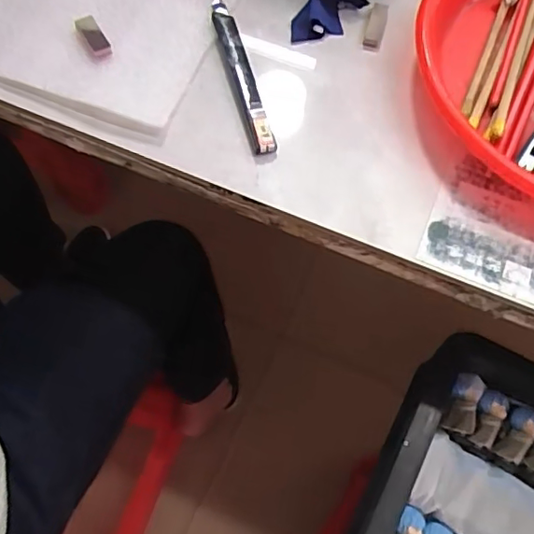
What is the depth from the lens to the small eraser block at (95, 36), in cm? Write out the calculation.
Edges: (81, 17), (105, 56)
True size across the line of sight ≈ 3.3 cm
Size in the image = √((105 - 81)² + (56 - 17)²) = 46 px
Focal length ≈ 550 px
Distance from the camera = focal length · true size / size in the image = 550 · 3.3 / 46 = 39.5 cm
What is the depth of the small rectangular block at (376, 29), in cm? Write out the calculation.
Edges: (380, 3), (369, 50)
True size across the line of sight ≈ 3.6 cm
Size in the image = √((380 - 369)² + (50 - 3)²) = 48 px
Distance from the camera = focal length · true size / size in the image = 550 · 3.6 / 48 = 41.2 cm
